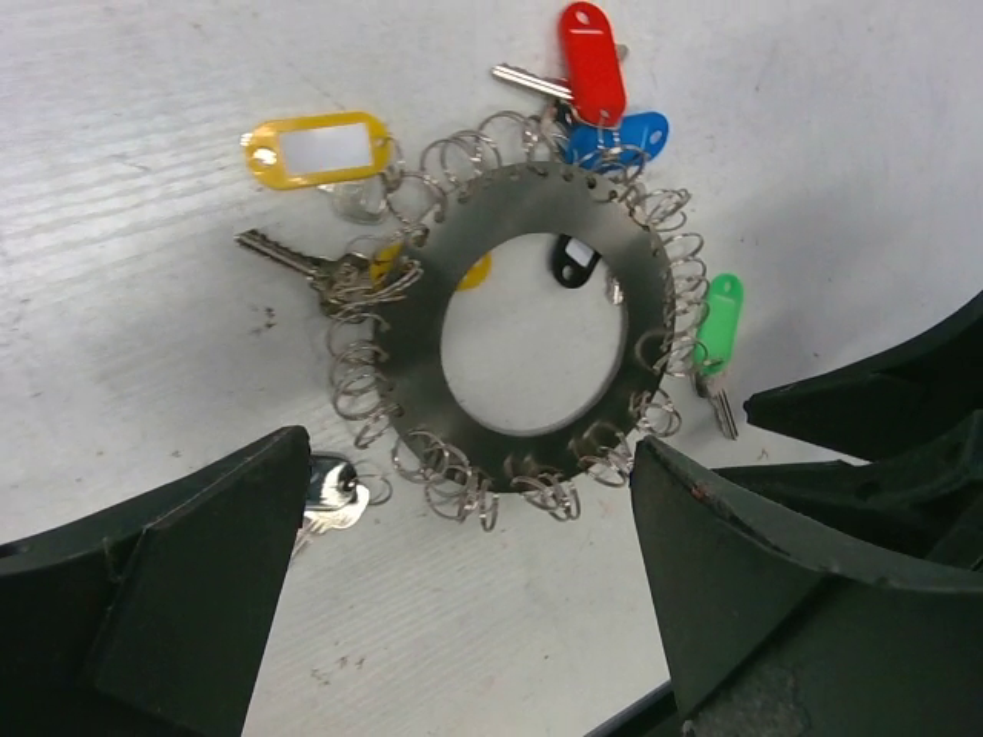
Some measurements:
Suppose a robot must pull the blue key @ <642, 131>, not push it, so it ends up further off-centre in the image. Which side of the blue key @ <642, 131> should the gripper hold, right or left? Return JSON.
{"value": "right"}
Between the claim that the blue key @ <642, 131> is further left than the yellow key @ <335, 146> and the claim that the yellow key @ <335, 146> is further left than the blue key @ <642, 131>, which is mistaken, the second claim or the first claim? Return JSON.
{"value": "the first claim"}
